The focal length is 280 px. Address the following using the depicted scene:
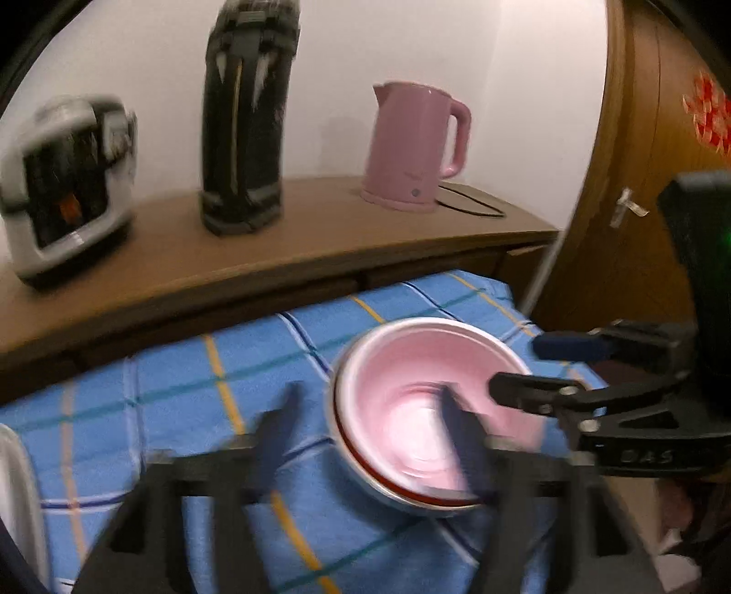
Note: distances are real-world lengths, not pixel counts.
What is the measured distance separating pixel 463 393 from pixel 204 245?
0.294 metres

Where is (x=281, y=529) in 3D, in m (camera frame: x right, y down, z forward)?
(-0.049, 0.123, 0.120)

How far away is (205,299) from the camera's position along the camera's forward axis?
0.754 feet

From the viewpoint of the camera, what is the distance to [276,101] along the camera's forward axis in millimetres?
240

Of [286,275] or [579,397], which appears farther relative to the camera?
[286,275]

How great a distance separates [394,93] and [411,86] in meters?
0.030

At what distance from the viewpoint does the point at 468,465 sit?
0.078 m

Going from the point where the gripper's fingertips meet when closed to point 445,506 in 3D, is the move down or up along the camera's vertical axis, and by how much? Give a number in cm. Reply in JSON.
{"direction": "down", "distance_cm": 4.7}

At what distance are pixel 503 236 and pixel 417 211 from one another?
0.596ft

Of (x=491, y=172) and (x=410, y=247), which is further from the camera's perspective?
(x=491, y=172)

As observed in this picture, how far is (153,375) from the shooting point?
0.583ft

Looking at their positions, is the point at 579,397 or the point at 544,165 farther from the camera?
the point at 544,165

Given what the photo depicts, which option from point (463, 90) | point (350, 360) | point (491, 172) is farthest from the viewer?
point (491, 172)

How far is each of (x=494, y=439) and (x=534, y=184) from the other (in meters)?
0.909

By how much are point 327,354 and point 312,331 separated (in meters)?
0.032

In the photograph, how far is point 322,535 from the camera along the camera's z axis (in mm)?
123

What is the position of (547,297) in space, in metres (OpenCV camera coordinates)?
(0.575, -0.053, 0.769)

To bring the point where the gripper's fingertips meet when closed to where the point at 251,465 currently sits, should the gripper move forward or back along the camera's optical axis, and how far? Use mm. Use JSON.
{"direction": "back", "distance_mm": 64}

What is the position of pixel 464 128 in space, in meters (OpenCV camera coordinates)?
(0.186, -0.357, 0.429)

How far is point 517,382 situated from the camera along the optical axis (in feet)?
0.403

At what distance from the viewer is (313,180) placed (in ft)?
1.855

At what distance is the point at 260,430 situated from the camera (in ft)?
0.273

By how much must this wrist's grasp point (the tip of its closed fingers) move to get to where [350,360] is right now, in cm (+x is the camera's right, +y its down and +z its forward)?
(-0.9, -0.9, 2.3)

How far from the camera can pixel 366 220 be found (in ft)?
1.268

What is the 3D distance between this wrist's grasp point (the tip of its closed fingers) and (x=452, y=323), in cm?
8.4

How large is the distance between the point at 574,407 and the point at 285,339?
0.220 meters

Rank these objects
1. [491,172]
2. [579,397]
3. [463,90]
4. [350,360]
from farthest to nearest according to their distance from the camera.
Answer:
[491,172] > [463,90] > [350,360] > [579,397]
